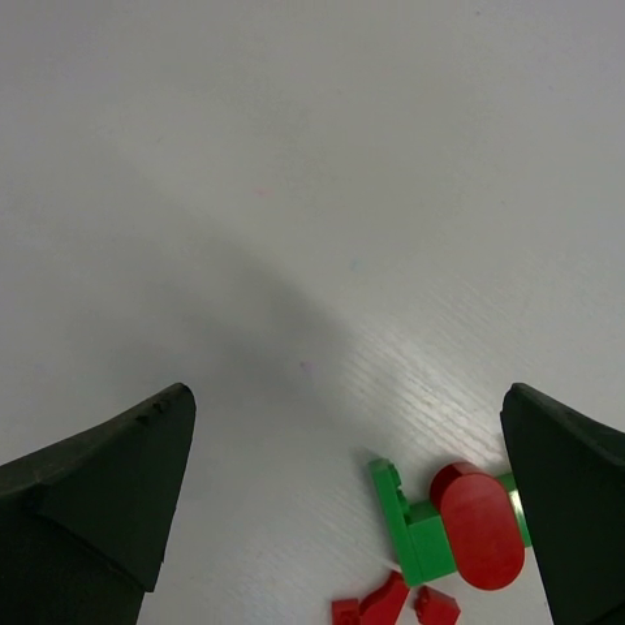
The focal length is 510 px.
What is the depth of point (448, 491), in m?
0.274
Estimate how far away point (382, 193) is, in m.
0.316
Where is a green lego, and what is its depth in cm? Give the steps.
Position in the image: (416, 526)
Edges: (386, 525), (435, 510)
Apparent span = √((435 − 386)² + (525 − 510)²) = 51 px
True span ≈ 2.8 cm
Distance = focal length × true span ÷ apparent span = 510 × 2.8 ÷ 51 = 28.0 cm
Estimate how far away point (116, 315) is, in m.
0.303
